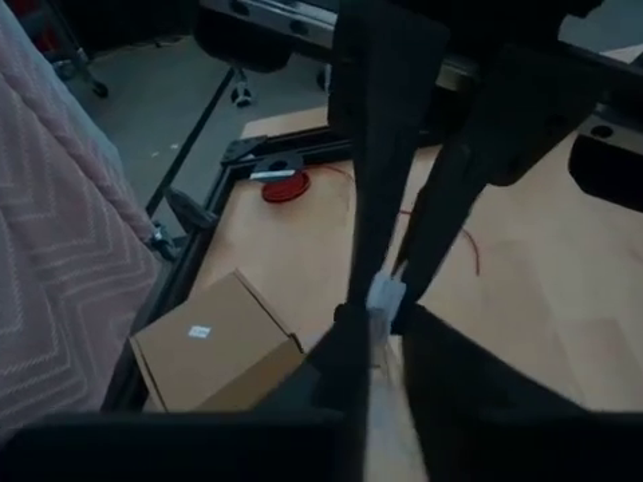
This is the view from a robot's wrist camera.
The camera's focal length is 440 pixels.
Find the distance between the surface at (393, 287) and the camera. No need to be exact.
0.10 meters

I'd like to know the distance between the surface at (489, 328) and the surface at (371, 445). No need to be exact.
0.13 meters

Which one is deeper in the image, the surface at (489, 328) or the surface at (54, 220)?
the surface at (54, 220)

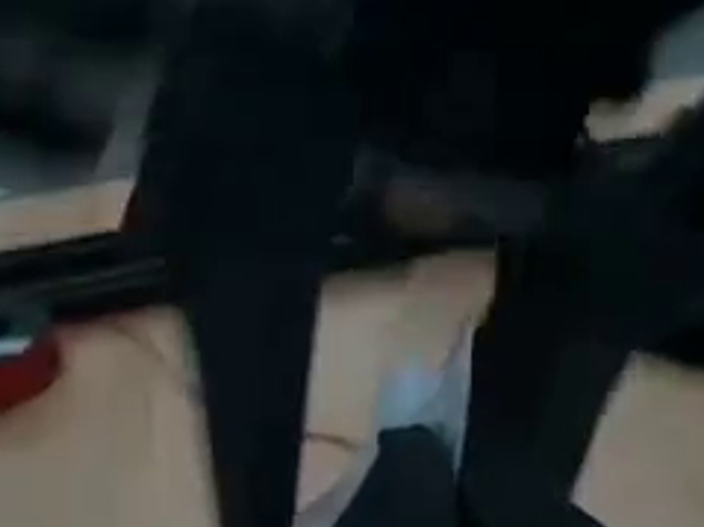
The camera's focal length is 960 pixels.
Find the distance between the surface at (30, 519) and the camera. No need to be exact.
0.47 meters

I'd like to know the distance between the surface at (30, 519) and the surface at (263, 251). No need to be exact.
0.37 meters

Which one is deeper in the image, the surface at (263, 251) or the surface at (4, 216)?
the surface at (4, 216)

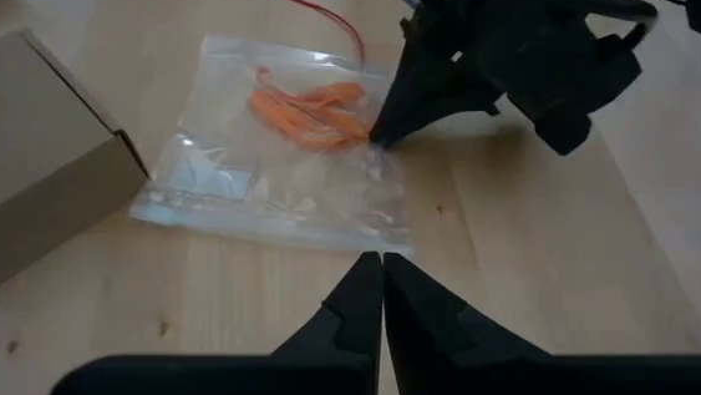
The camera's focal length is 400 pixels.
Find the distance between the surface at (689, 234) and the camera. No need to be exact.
0.27 meters

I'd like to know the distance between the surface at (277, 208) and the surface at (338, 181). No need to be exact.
0.04 meters

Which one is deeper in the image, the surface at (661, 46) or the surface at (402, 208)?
the surface at (661, 46)

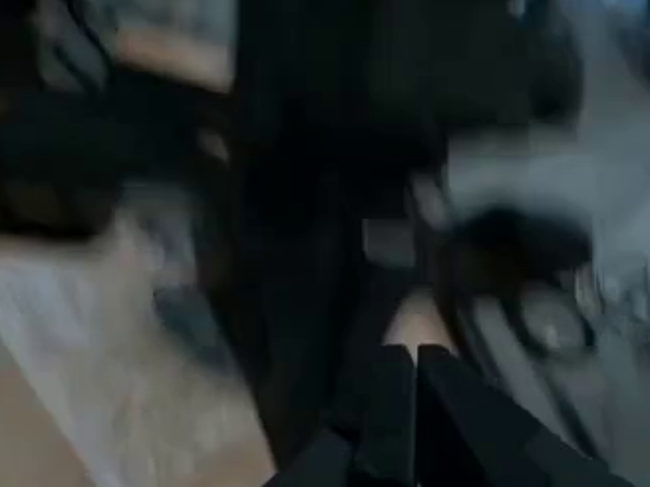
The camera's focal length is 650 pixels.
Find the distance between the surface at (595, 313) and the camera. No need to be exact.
2.02 meters

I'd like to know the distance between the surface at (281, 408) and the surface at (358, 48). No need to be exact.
0.10 meters

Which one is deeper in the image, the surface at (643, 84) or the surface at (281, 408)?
the surface at (643, 84)

